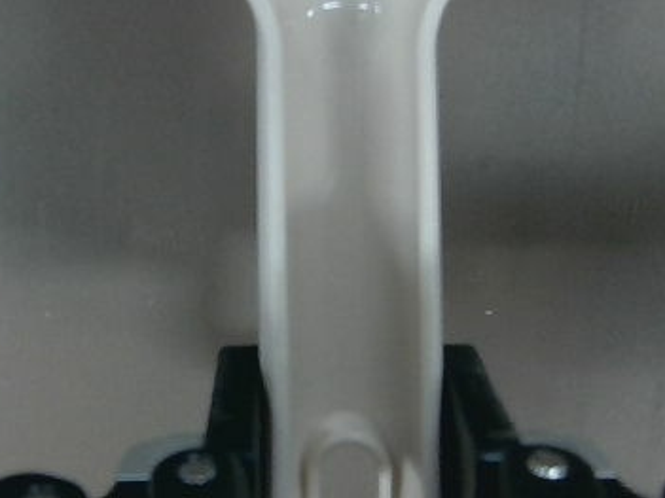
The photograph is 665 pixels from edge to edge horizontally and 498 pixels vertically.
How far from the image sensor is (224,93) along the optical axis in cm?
22.2

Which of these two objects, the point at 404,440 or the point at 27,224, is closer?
the point at 404,440

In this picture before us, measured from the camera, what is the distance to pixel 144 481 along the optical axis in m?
0.11

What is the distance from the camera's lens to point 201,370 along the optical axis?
24.0cm

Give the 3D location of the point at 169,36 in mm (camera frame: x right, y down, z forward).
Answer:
(-41, -53, 217)

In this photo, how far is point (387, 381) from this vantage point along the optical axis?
0.16m

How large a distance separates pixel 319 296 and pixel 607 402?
0.405 ft

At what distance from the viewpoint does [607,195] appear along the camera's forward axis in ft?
0.77

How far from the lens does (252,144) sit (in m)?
0.23

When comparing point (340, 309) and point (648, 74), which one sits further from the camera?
point (648, 74)

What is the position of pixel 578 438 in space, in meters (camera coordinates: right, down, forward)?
(0.067, 0.051, 0.250)

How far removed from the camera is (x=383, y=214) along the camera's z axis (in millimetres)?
158

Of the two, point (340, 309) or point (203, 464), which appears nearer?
point (203, 464)

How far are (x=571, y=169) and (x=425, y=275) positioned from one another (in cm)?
9.2

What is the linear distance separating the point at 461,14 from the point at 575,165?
4.9 centimetres

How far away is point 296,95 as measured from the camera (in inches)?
6.15

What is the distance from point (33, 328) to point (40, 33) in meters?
0.08

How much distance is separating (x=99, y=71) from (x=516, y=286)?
0.400ft

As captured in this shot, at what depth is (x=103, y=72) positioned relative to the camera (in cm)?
21.9

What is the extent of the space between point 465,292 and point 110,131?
0.333 feet

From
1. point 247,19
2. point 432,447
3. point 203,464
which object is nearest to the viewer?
point 203,464

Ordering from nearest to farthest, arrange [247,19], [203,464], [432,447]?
[203,464], [432,447], [247,19]

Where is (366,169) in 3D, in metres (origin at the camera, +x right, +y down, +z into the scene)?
(0.006, -0.014, 0.158)
